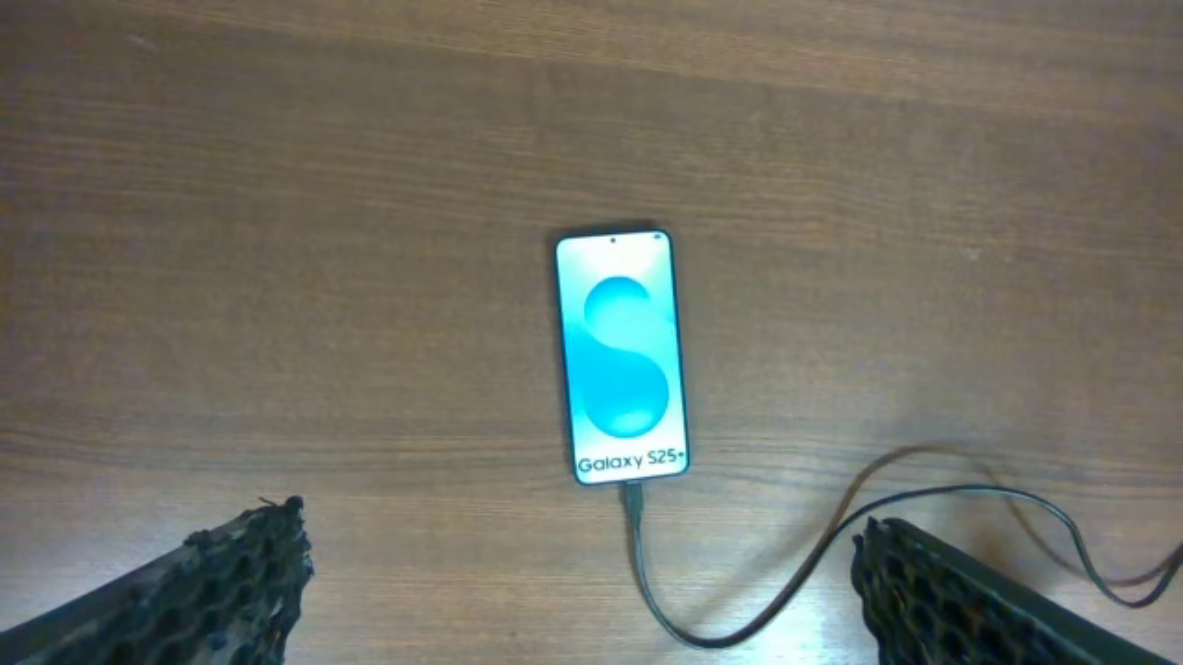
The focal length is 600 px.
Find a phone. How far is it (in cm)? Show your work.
Location: (614, 266)
Edges: (612, 232), (633, 479)
Apparent span = √((633 - 612)² + (479 - 232)²) = 248 px
Actual span ≈ 15.9 cm
Distance = focal length × actual span / apparent span = 600 × 15.9 / 248 = 38.5 cm
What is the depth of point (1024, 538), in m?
0.43
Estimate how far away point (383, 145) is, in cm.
36.9
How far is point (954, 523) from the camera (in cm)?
42.3
